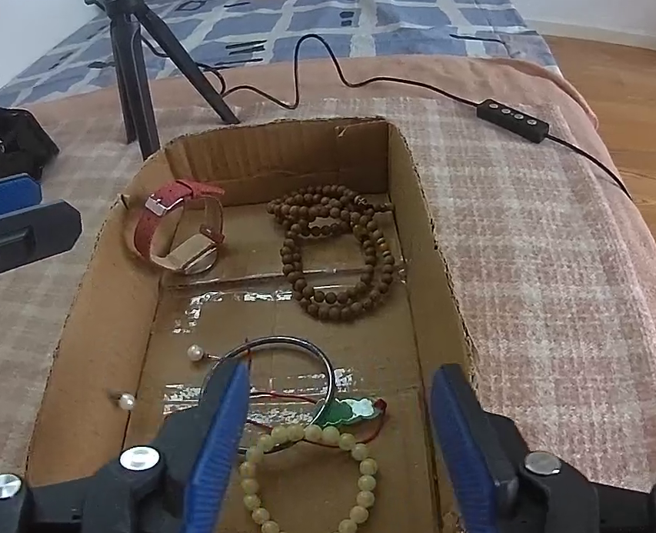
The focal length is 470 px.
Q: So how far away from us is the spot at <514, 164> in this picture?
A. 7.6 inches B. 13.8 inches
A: B
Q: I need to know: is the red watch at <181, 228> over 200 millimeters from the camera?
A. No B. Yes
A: B
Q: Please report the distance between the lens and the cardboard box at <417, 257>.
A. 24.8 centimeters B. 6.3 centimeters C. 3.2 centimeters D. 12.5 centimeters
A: A
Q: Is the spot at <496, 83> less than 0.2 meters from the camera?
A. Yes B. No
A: B
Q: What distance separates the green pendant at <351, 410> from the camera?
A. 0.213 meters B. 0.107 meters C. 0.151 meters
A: A
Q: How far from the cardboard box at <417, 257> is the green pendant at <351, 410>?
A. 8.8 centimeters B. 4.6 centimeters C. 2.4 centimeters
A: A
